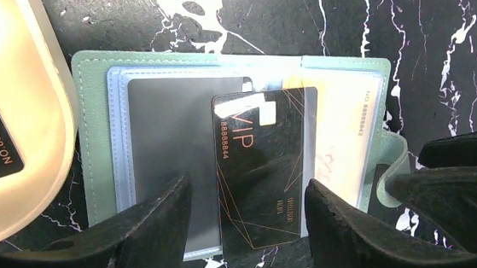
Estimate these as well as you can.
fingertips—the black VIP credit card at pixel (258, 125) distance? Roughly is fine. That's about 3 cm.
